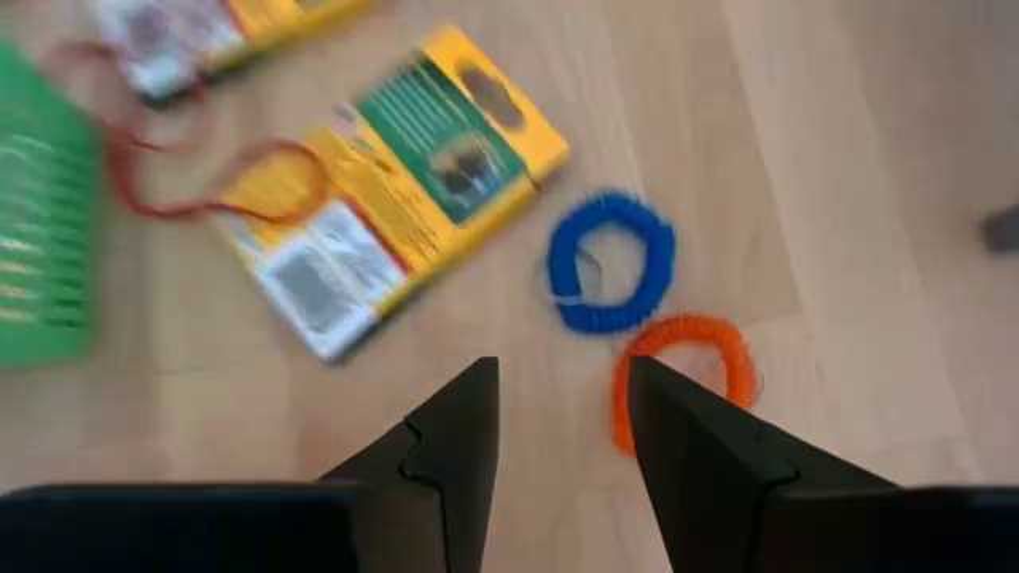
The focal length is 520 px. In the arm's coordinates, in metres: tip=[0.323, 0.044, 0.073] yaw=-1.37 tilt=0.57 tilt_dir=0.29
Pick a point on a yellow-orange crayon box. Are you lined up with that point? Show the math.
Yellow-orange crayon box: at (440, 145)
Going straight down, the gripper lands at: (554, 385)
Gap right in the picture ≈ -0.040 m
Gap up in the picture ≈ 0.084 m
Picture right, in the arm's axes = (cos(yaw), sin(yaw)) = (cos(-1.37), sin(-1.37)) = (0.199, -0.980)
Picture up, in the arm's axes = (-sin(yaw), cos(yaw)) = (0.980, 0.199)
Move = gap right * picture right + gap up * picture up = -0.040 * (0.199, -0.980) + 0.084 * (0.980, 0.199) = (0.074, 0.056) m
Goal = tip + move = (0.323, 0.044) + (0.074, 0.056) = (0.397, 0.100) m
Distance to move = sqrt(0.074^2 + 0.056^2) = 0.093 m
Lined up (within 0.02 m)? 0.093 >= 0.02, so no
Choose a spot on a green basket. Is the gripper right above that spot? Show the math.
Green basket: at (51, 150)
Going straight down, the gripper lands at: (554, 385)
Gap right in the picture ≈ -0.166 m
Gap up in the picture ≈ 0.075 m
Picture right, in the arm's axes = (cos(yaw), sin(yaw)) = (cos(-1.37), sin(-1.37)) = (0.199, -0.980)
Picture up, in the arm's axes = (-sin(yaw), cos(yaw)) = (0.980, 0.199)
Move = gap right * picture right + gap up * picture up = -0.166 * (0.199, -0.980) + 0.075 * (0.980, 0.199) = (0.040, 0.178) m
Goal = tip + move = (0.323, 0.044) + (0.040, 0.178) = (0.363, 0.222) m
Distance to move = sqrt(0.040^2 + 0.178^2) = 0.182 m
Lined up (within 0.02 m)? 0.182 >= 0.02, so no
